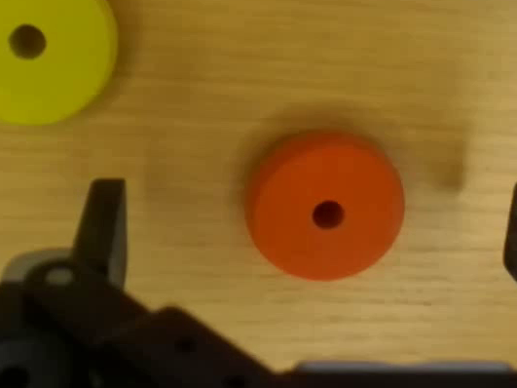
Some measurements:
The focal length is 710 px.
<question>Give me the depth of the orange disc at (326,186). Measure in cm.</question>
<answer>around 16.4 centimeters</answer>
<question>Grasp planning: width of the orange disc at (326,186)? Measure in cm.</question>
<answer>around 3.7 centimeters</answer>
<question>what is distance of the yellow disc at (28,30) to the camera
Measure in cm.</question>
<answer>around 15.5 centimeters</answer>
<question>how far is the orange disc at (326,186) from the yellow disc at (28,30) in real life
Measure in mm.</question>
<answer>around 76 millimeters</answer>
